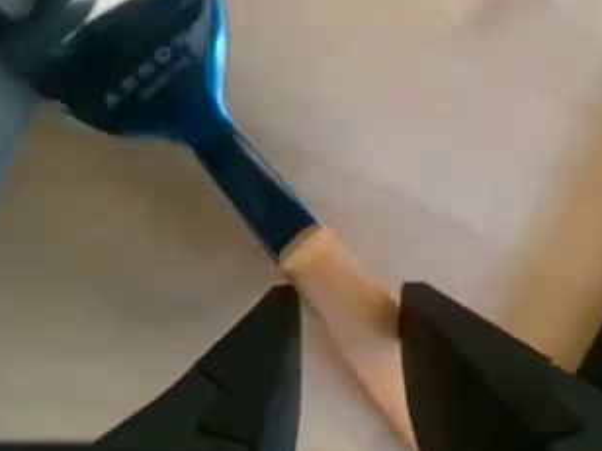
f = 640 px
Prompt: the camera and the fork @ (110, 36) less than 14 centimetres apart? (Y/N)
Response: Y

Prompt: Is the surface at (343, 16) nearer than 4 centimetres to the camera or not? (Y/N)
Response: N

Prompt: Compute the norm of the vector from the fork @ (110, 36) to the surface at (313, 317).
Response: I'd say 6.4 centimetres.

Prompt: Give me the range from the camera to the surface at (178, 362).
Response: 11.1 centimetres from the camera.

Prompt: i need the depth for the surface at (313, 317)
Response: About 12.0 centimetres from the camera.

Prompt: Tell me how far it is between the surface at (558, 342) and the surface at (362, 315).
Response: Around 6.7 centimetres, point to point.

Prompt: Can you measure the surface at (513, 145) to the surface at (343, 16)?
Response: Estimated: 4.8 centimetres.

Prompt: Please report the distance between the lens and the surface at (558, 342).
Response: About 15.7 centimetres from the camera.

